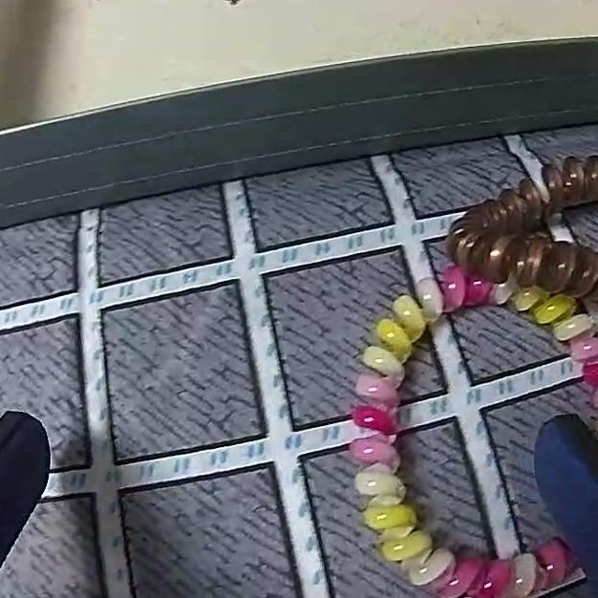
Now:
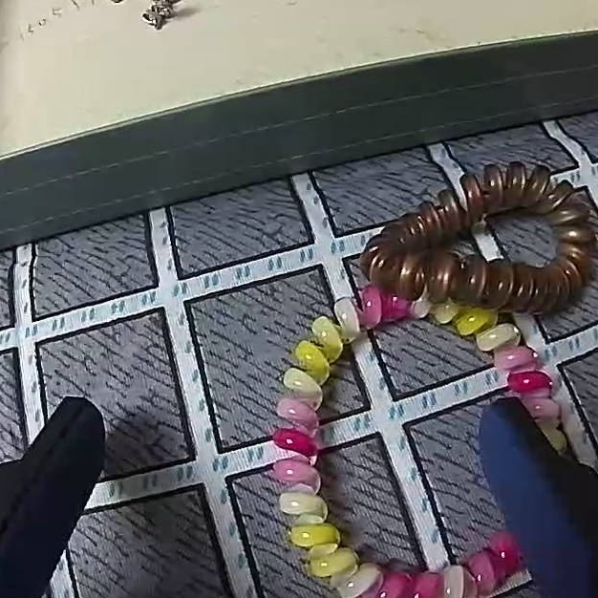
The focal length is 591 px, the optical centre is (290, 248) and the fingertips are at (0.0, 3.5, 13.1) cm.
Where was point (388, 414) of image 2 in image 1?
[466, 398]
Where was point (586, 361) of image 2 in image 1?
out of view
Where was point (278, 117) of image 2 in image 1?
[356, 95]
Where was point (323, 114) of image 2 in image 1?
[401, 96]
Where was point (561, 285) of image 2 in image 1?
out of view
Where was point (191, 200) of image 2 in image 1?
[268, 173]
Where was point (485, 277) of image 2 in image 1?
[574, 263]
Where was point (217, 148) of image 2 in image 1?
[295, 123]
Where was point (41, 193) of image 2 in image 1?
[111, 156]
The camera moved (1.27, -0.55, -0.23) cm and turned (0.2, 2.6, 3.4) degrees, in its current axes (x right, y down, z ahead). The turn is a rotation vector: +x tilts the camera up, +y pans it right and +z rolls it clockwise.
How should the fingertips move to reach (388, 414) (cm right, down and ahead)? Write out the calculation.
Match in image 1: (466, 398)
Lens distortion: too large to triangulate
Depth: about 12.3 cm
Right of the camera: about 2.1 cm
Down from the camera: about 3.6 cm
Offset = (right, down, depth) - fingertips = (2.1, 3.6, 12.3) - (0.0, 3.5, 13.1) = (2.1, 0.1, -0.8) cm
Would closing now pinch that exact spot? maybe
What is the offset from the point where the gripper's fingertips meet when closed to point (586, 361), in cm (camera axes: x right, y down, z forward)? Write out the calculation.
Match in image 1: out of view, so can't triangulate
Depth: about 12.6 cm
Right of the camera: about 7.0 cm
Down from the camera: about 2.7 cm
Offset = (right, down, depth) - fingertips = (7.0, 2.7, 12.6) - (0.0, 3.5, 13.1) = (7.0, -0.8, -0.5) cm
Would closing now pinch that exact spot? no
